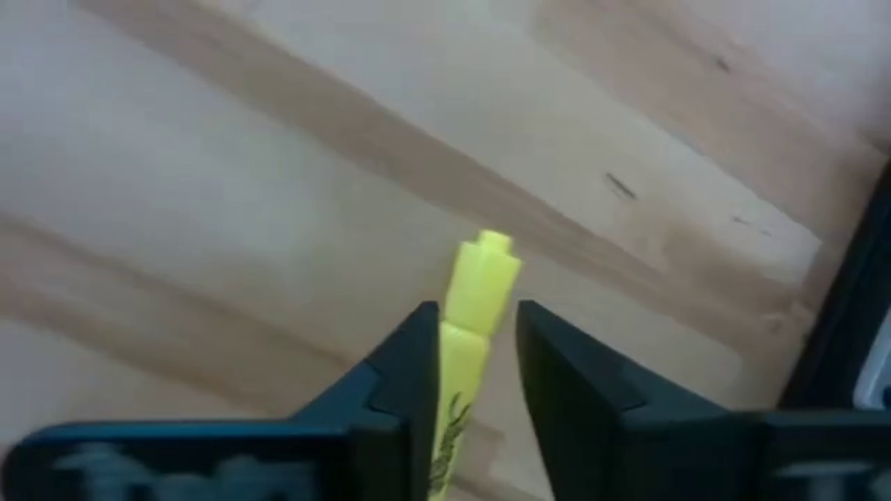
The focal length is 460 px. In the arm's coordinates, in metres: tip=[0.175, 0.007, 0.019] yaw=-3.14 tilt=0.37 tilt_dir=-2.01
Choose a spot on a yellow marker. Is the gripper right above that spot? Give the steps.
Yellow marker: at (472, 301)
Where the gripper would land: (462, 306)
Offset right in the image ≈ 0.003 m
Offset up in the image ≈ 0.002 m
Image right, in the arm's axes = (cos(yaw), sin(yaw)) = (cos(-3.14), sin(-3.14)) = (-1.000, -0.002)
Image up, in the arm's axes = (-sin(yaw), cos(yaw)) = (0.002, -1.000)
Move = offset right × image right + offset up × image up = 0.003 × (-1.000, -0.002) + 0.002 × (0.002, -1.000) = (-0.003, -0.002) m
Goal = tip + move = (0.175, 0.007) + (-0.003, -0.002) = (0.172, 0.005) m
Distance to move = √((-0.003)² + (-0.002)²) = 0.004 m
Lined up (within 0.02 m)? 0.004 < 0.02, so yes
